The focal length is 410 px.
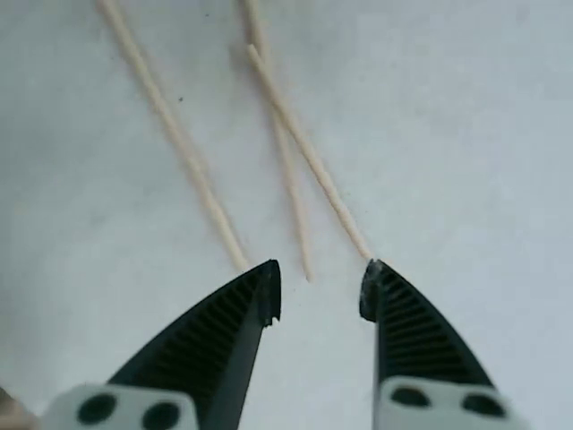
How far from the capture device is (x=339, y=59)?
0.187 m

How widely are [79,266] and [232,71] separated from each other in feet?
0.380

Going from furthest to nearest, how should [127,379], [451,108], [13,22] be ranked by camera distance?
1. [451,108]
2. [13,22]
3. [127,379]

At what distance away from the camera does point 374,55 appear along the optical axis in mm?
190

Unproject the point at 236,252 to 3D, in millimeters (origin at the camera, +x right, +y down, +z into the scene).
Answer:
(-23, 22, 207)

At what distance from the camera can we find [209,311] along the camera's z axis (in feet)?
0.339

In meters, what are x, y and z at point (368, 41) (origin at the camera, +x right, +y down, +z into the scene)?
(0.040, -0.077, 0.188)

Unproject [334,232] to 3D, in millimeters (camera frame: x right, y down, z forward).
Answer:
(28, 13, 213)

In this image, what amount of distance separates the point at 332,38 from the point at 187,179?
0.092 m

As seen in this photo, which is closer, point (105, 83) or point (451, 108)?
point (105, 83)

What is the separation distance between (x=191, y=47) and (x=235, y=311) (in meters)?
0.122

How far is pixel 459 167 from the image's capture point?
0.217 metres

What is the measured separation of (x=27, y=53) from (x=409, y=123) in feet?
0.564

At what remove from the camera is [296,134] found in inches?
7.59

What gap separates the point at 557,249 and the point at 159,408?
0.257 m

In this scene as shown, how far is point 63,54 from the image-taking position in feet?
0.542

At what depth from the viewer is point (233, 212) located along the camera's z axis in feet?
0.651

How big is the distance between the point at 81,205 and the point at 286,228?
0.316 feet

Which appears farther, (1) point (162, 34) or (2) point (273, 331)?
(2) point (273, 331)

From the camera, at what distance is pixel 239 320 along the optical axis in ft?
0.336

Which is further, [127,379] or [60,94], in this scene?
[60,94]

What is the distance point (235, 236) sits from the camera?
0.666 ft

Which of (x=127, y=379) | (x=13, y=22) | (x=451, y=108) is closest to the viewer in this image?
(x=127, y=379)
